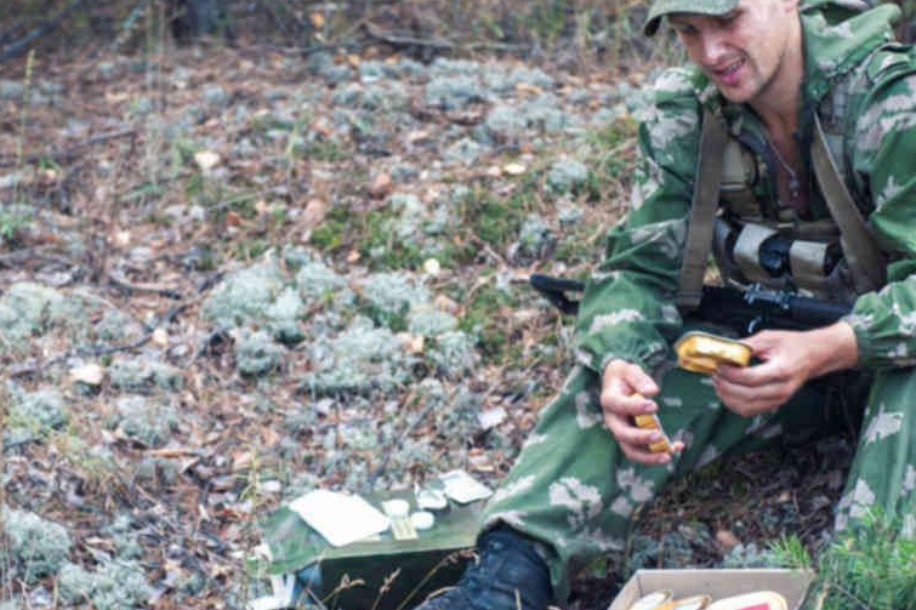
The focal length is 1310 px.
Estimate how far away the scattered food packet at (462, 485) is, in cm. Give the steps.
Edges: (441, 474), (479, 501)
Real span ≈ 14.3 cm
Apparent span = sqrt((479 - 441)^2 + (501 - 474)^2) = 47 px
Depth = focal length * real span / apparent span = 1310 * 14.3 / 47 = 398.6 cm
